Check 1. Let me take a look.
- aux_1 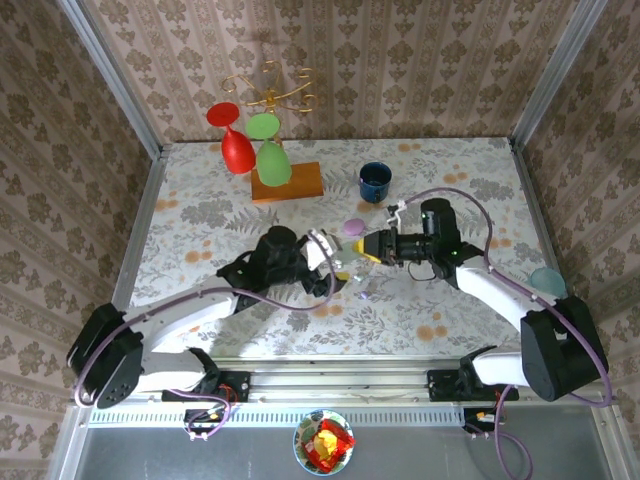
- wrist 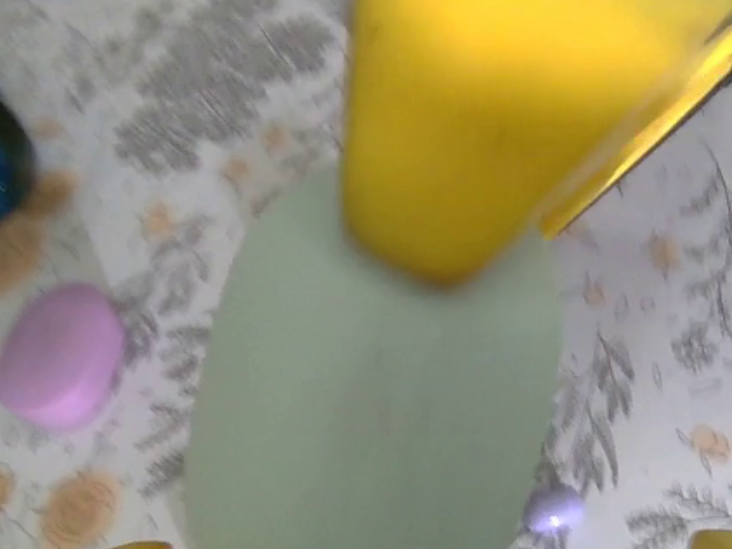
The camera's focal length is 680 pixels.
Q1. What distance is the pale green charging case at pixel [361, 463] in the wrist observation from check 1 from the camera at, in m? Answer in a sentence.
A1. The camera is separated from the pale green charging case at pixel [361, 463] in the wrist observation from check 1 by 0.075 metres.

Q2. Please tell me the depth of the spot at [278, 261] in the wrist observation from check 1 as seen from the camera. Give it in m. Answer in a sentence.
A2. The z-distance from the camera to the spot at [278, 261] in the wrist observation from check 1 is 0.077 metres.

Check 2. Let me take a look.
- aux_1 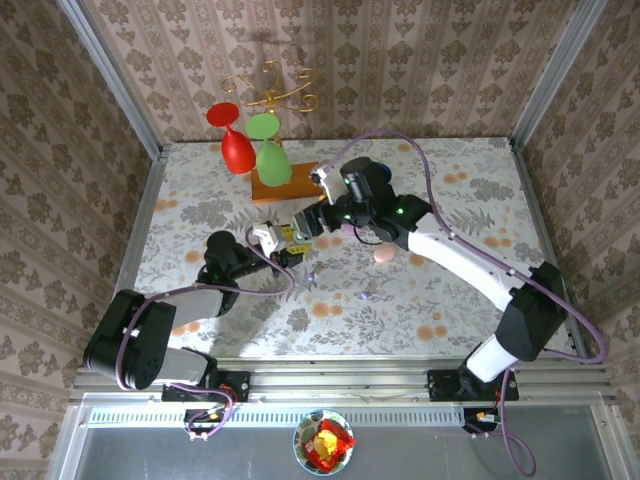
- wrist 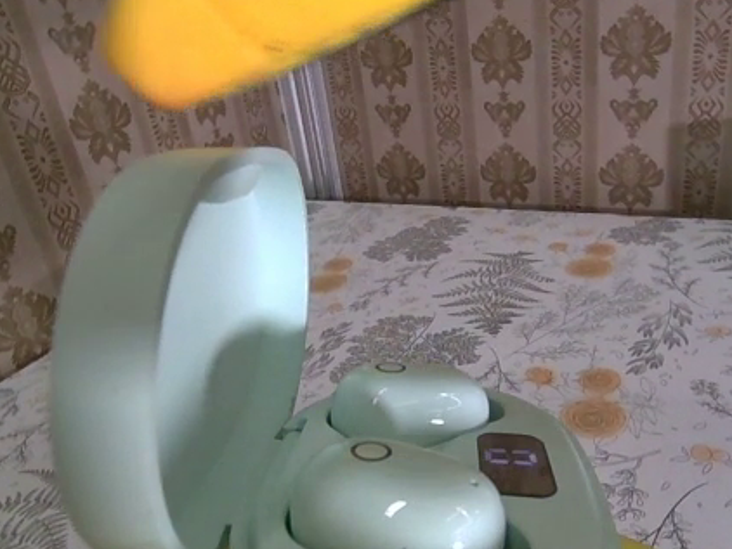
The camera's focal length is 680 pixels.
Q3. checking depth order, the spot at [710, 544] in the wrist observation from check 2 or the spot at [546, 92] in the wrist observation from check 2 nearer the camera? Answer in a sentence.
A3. Of the two, the spot at [710, 544] in the wrist observation from check 2 and the spot at [546, 92] in the wrist observation from check 2, the one nearest the camera is the spot at [710, 544] in the wrist observation from check 2.

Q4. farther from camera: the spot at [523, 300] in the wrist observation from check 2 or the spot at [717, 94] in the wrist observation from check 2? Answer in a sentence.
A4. Of the spot at [523, 300] in the wrist observation from check 2 and the spot at [717, 94] in the wrist observation from check 2, the more remote from the camera is the spot at [717, 94] in the wrist observation from check 2.

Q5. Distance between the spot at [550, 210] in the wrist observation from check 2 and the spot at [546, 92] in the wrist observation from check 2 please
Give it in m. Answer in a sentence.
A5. Measured point to point, the spot at [550, 210] in the wrist observation from check 2 and the spot at [546, 92] in the wrist observation from check 2 are 0.134 metres apart.

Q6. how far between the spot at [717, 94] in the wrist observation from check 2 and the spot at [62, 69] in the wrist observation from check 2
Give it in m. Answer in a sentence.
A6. The spot at [717, 94] in the wrist observation from check 2 and the spot at [62, 69] in the wrist observation from check 2 sit about 0.602 metres from each other.

